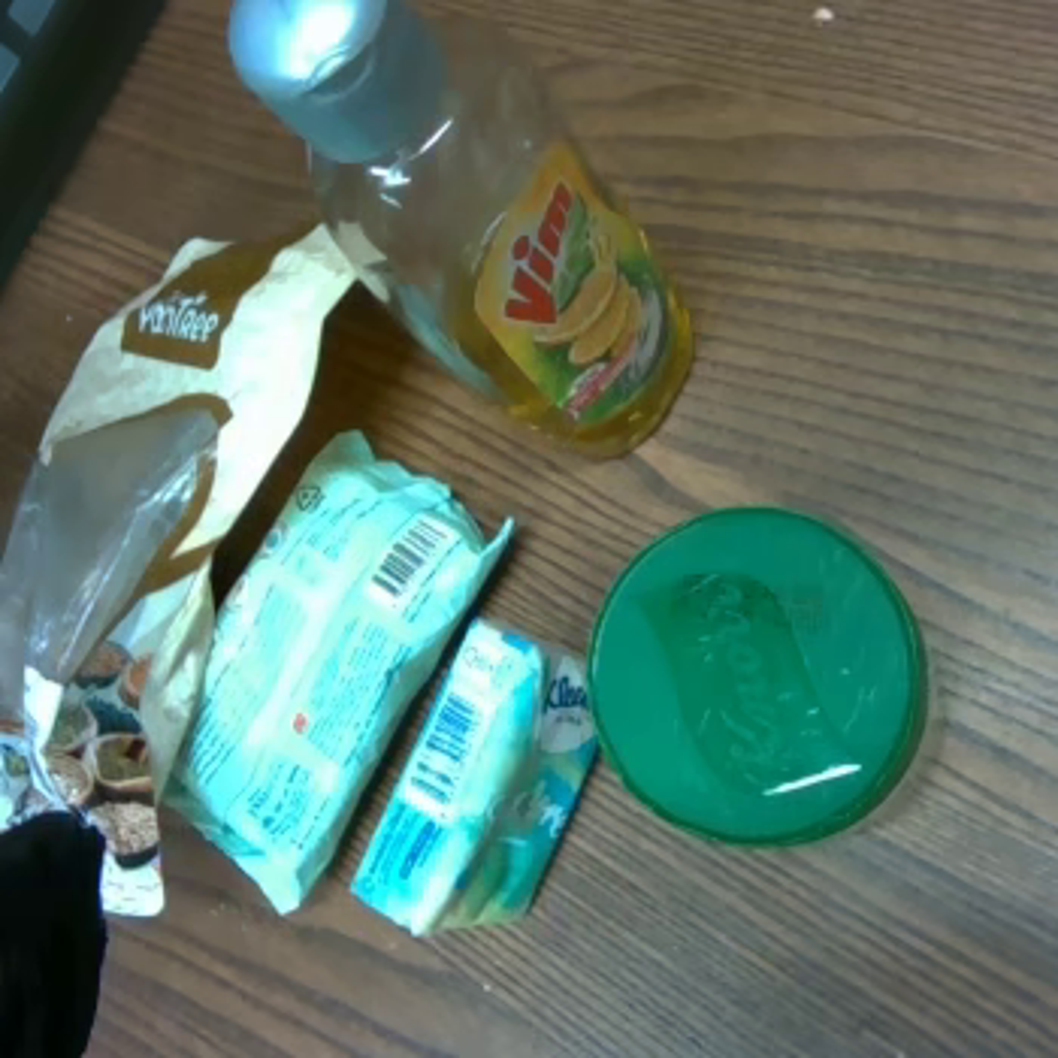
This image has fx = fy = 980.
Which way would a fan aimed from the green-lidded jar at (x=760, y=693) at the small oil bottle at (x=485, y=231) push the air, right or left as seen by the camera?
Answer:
left
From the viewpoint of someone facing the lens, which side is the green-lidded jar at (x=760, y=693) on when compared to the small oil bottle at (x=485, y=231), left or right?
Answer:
left
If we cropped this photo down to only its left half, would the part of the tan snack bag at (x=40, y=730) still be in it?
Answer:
yes
